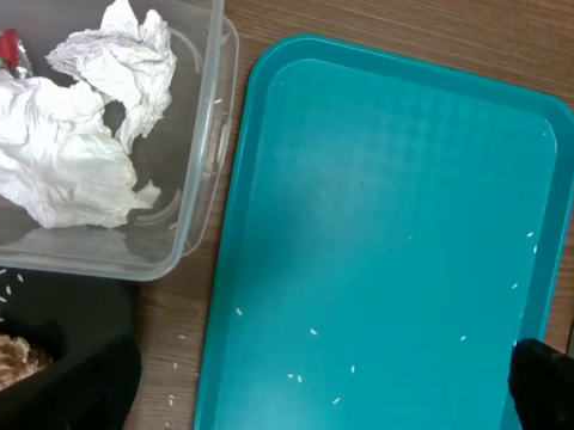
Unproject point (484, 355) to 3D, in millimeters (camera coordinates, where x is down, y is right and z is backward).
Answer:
(134, 188, -349)

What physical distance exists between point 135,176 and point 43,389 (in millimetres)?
240

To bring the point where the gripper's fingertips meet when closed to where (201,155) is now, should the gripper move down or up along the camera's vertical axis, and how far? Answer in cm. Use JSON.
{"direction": "up", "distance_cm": 6.6}

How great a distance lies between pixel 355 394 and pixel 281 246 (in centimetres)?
15.0

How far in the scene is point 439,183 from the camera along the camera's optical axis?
0.331 m

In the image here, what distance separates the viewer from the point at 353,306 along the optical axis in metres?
0.333

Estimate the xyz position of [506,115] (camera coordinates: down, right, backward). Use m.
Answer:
(-0.090, 0.198, -0.332)

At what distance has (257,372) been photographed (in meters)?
0.330

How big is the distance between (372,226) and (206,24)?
0.205 metres

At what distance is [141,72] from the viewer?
0.281 m

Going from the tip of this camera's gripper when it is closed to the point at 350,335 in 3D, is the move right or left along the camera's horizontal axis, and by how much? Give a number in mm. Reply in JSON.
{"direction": "right", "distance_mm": 47}

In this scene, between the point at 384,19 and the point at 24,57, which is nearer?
the point at 24,57

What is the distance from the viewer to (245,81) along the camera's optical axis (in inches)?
12.22

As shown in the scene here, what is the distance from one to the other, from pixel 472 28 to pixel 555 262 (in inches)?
8.86

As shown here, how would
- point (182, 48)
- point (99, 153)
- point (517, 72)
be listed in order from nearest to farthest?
1. point (99, 153)
2. point (182, 48)
3. point (517, 72)

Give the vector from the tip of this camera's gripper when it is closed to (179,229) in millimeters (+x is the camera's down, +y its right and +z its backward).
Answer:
(-26, -66, -123)

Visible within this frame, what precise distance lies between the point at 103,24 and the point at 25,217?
5.87 inches

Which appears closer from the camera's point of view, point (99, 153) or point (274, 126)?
point (99, 153)

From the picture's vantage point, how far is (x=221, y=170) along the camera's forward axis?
1.023 feet

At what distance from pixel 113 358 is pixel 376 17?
32.0 centimetres

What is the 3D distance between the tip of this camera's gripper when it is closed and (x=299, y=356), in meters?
0.253

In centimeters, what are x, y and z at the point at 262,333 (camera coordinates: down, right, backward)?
(9.9, -2.0, -32.8)

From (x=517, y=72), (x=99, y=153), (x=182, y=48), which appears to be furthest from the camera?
(x=517, y=72)

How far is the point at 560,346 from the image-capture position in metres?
0.361

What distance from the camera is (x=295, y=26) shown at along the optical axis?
0.311m

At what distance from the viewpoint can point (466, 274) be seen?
34.0 centimetres

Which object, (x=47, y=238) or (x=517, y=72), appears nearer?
(x=47, y=238)
